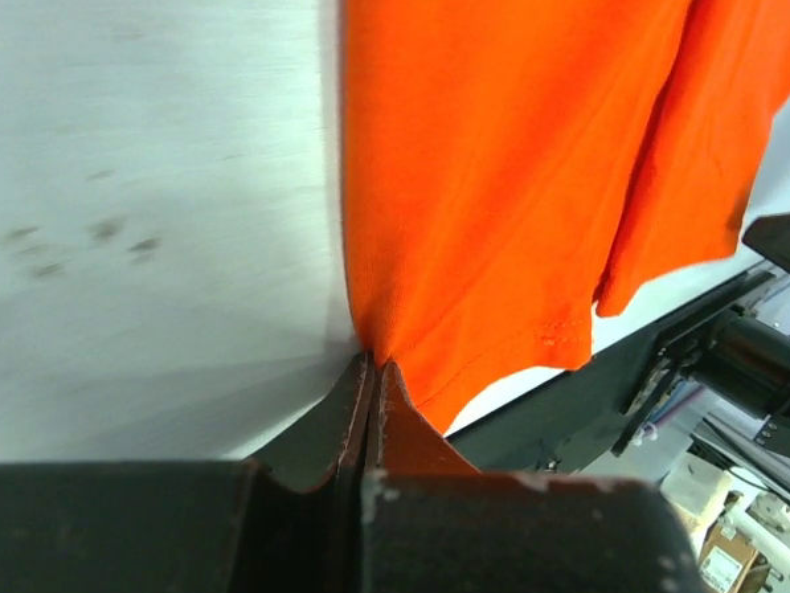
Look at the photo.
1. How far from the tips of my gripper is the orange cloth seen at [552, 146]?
8.0 cm
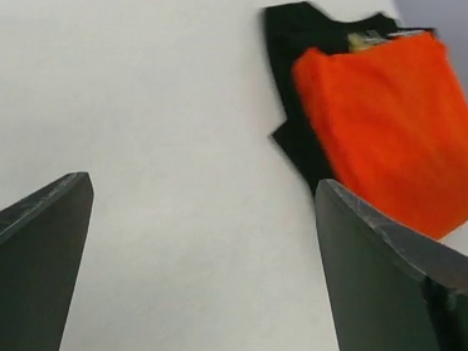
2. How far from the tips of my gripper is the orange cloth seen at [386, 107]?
37.5 cm
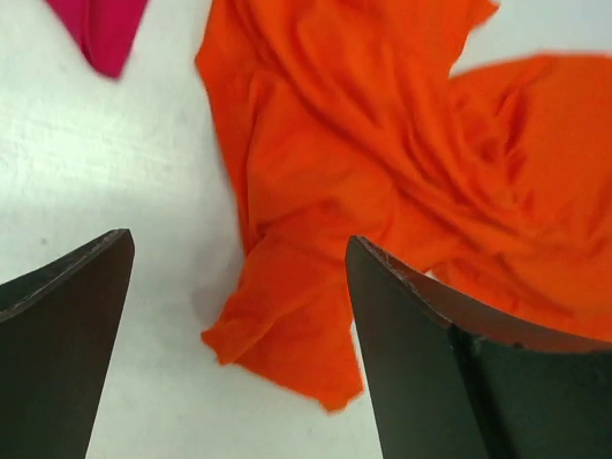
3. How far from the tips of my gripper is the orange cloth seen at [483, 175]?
23.2 cm
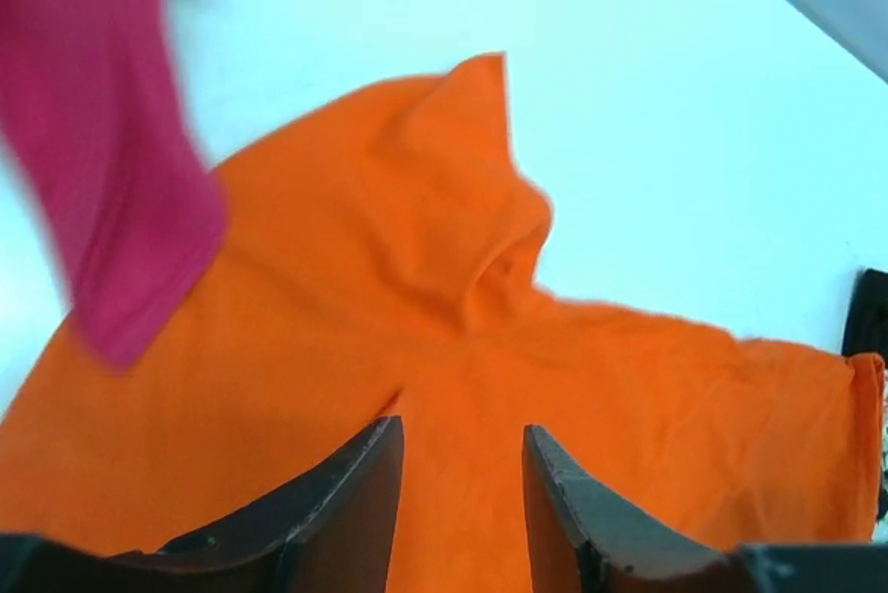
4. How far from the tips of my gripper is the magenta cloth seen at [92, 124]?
16.7 cm
